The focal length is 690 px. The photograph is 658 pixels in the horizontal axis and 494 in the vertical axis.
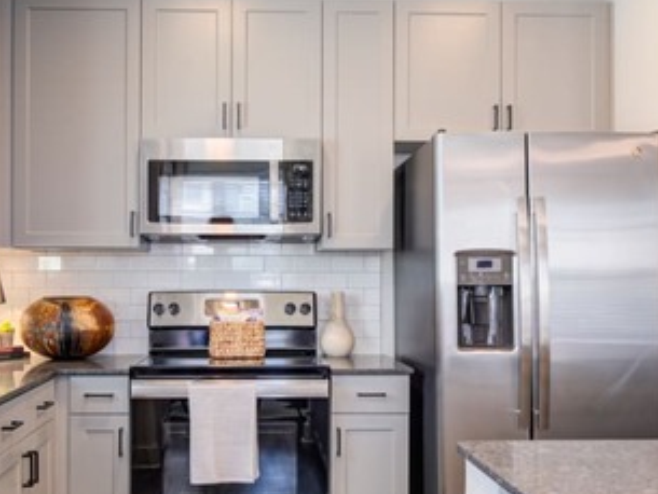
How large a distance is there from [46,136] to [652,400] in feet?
8.51

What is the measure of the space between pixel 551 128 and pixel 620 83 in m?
0.32

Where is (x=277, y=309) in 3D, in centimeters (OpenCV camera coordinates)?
(-25, 29, 321)

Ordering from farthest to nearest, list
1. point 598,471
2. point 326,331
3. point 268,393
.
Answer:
point 326,331 > point 268,393 > point 598,471

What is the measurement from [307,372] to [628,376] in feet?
3.81

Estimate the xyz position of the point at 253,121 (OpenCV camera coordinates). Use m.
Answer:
(-0.34, -0.54, 3.03)

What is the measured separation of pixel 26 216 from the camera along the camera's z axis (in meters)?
2.82

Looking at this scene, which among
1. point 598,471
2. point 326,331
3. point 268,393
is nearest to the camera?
point 598,471

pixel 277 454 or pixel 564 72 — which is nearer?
pixel 277 454

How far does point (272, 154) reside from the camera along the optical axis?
2.92m

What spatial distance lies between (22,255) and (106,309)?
0.52 meters

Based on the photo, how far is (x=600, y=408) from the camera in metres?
2.76

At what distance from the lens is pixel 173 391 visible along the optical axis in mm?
2575

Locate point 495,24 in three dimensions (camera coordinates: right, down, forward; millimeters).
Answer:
(686, -955, 3265)

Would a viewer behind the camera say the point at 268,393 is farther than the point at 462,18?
No

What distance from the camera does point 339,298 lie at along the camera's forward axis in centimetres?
324

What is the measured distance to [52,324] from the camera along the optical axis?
9.20 feet

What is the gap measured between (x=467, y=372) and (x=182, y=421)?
3.53 ft

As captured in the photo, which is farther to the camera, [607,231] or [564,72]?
[564,72]

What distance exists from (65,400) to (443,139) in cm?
174

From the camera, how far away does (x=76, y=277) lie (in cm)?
313

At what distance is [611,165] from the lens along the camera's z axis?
9.25 ft

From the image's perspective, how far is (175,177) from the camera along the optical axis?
2.86 meters
